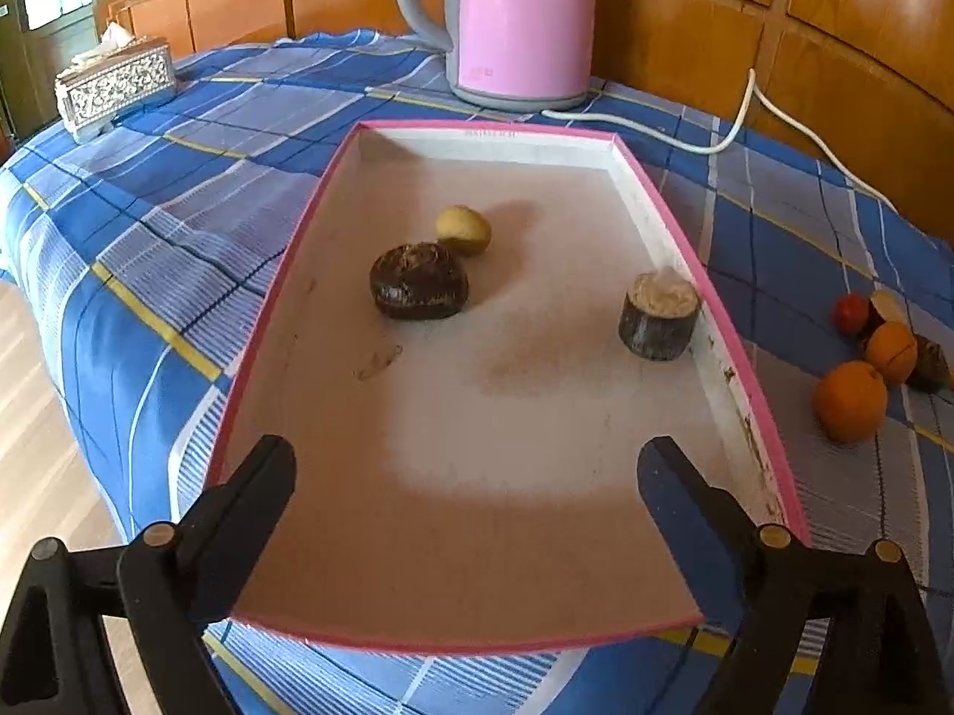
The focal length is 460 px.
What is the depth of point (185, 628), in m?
0.044
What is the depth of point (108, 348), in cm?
19.5
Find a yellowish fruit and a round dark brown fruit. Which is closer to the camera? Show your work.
Yellowish fruit: pixel (462, 230), depth ≈ 22.7 cm
Round dark brown fruit: pixel (417, 279), depth ≈ 19.1 cm
Depths: 19.1 < 22.7
Closer: round dark brown fruit
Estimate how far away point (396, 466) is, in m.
0.155
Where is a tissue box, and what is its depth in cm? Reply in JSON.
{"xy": [134, 76], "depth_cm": 42.9}
